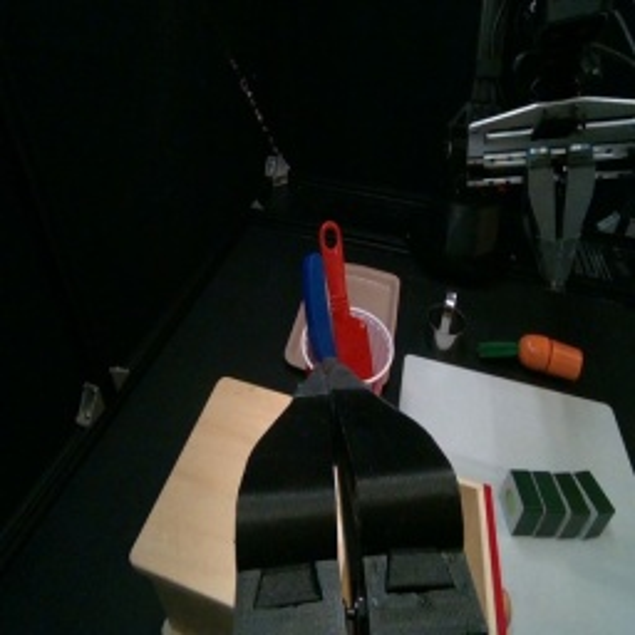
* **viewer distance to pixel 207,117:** 571 mm
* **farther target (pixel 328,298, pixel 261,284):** pixel 261,284
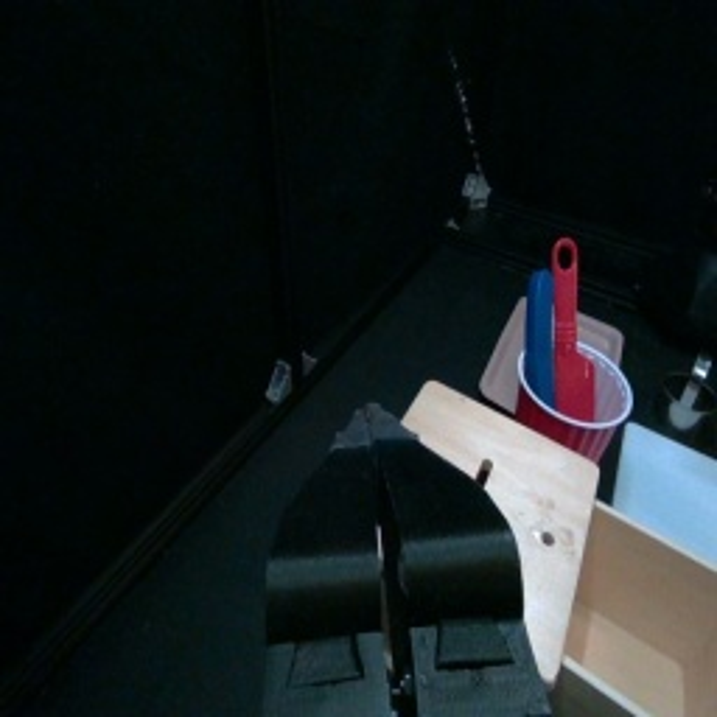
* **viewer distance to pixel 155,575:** 403 mm
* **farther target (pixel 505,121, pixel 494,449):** pixel 505,121
